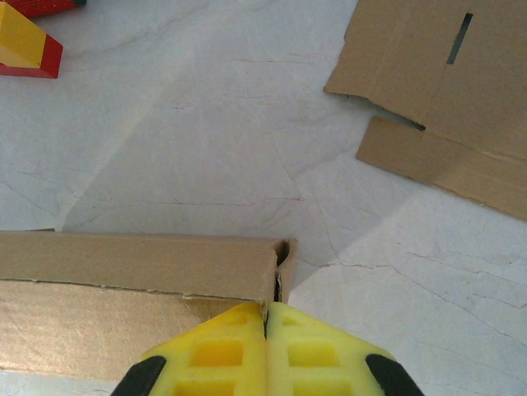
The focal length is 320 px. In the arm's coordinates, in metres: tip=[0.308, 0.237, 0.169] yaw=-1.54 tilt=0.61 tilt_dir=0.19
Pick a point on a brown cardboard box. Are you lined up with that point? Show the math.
Brown cardboard box: at (88, 300)
Spot straight below the gripper: (287, 274)
Error right in the picture ≈ -0.057 m
Error up in the picture ≈ 0.005 m (measured parallel to the ground, though from here the point appears below the landing spot)
Picture right, in the arm's axes = (cos(yaw), sin(yaw)) = (cos(-1.54), sin(-1.54)) = (0.031, -1.000)
Picture up, in the arm's axes = (-sin(yaw), cos(yaw)) = (1.000, 0.031)
Move = error right × picture right + error up × picture up = -0.057 × (0.031, -1.000) + 0.005 × (1.000, 0.031) = (0.003, 0.057) m
Goal = tip + move = (0.308, 0.237) + (0.003, 0.057) = (0.311, 0.294) m
Length of the move = √(0.003² + 0.057²) = 0.057 m
Lined up (within 0.02 m)? 0.057 ≥ 0.02, so no
